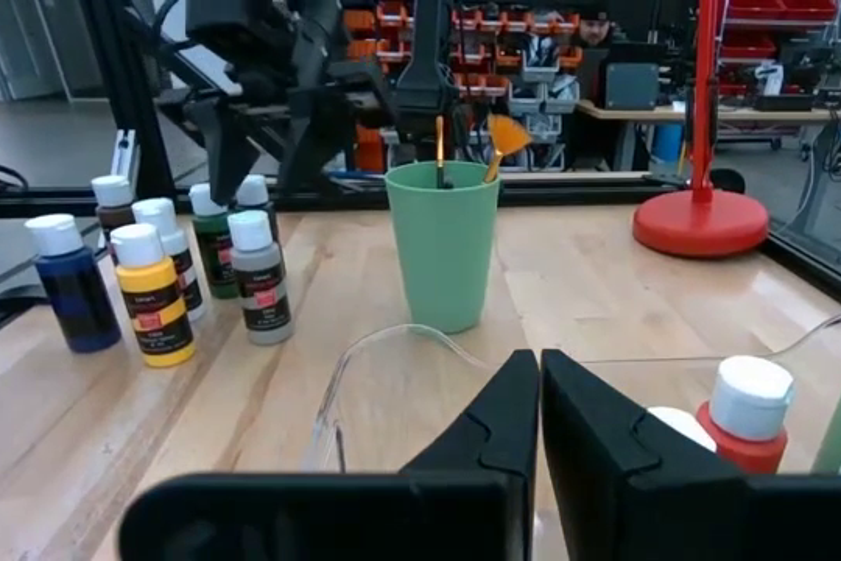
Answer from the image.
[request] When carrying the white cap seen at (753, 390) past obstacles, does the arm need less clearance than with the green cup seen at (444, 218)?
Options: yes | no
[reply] yes
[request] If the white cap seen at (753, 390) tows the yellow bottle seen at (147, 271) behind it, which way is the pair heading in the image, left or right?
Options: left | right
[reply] right
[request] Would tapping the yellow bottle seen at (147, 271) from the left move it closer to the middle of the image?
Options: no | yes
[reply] yes
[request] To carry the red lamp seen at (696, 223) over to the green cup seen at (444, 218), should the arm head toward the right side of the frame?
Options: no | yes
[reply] no
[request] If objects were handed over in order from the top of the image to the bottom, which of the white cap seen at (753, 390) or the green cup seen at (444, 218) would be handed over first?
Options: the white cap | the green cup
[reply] the green cup
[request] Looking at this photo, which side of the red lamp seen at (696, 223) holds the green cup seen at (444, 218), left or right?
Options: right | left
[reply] left
